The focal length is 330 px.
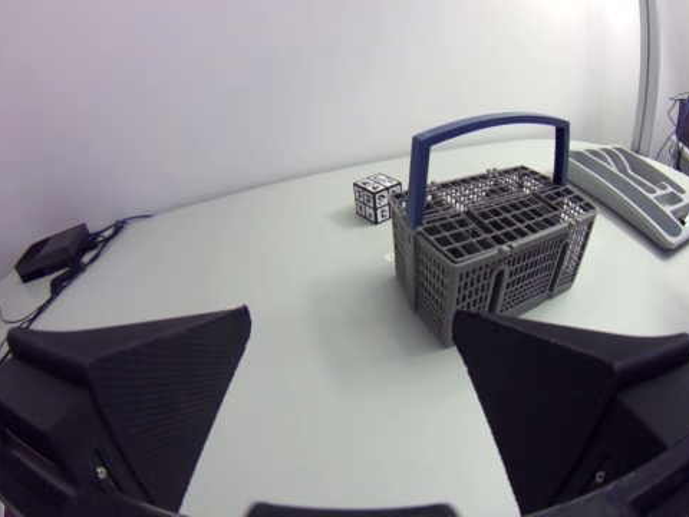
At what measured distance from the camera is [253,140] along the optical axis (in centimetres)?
69.5

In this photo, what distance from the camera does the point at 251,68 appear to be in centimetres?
60.0

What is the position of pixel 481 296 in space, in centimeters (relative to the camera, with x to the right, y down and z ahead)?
(13.3, 3.9, 29.7)

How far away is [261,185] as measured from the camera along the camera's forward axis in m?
0.76

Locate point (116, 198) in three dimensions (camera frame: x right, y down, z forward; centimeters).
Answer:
(-58.7, -14.1, 67.9)

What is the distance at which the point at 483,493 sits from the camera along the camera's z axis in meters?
0.20

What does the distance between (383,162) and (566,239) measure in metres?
0.54

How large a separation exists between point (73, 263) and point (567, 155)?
951 mm

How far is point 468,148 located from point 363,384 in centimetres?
71.3

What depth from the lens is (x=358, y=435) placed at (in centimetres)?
26.7

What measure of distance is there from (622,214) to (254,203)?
2.505ft

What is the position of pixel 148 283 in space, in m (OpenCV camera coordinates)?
(-0.342, 0.049, 0.495)

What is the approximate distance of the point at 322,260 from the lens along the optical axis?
0.49m

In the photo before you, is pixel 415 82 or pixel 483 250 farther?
pixel 415 82

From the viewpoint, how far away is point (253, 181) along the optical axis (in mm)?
753

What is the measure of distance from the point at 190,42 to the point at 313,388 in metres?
0.70

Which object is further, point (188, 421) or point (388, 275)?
point (388, 275)

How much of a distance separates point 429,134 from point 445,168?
0.48 metres

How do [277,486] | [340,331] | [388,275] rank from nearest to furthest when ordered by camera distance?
[277,486] → [340,331] → [388,275]

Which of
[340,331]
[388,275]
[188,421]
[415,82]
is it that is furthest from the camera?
[415,82]

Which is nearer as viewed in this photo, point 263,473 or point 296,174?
point 263,473

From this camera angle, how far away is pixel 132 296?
46.9cm

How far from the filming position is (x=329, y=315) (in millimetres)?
397
